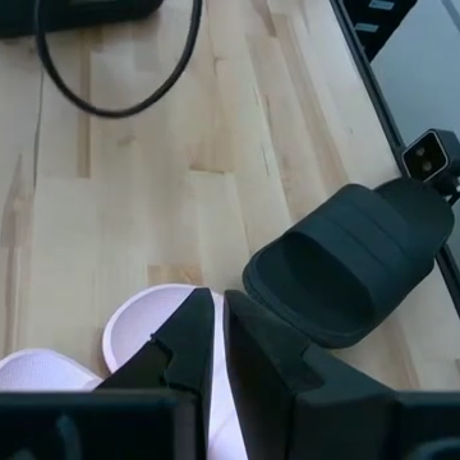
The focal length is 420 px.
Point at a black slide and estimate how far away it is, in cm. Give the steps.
Location: (335, 274)
Opposite edges: (313, 212), (401, 301)
Apparent size = sqrt((401 - 313)^2 + (301 - 212)^2) = 125 px
True size ≈ 8.8 cm
Distance from the camera = focal length * true size / apparent size = 420 * 8.8 / 125 = 29.6 cm
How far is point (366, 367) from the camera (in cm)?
32.7
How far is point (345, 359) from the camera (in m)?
0.326
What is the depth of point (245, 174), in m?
0.391
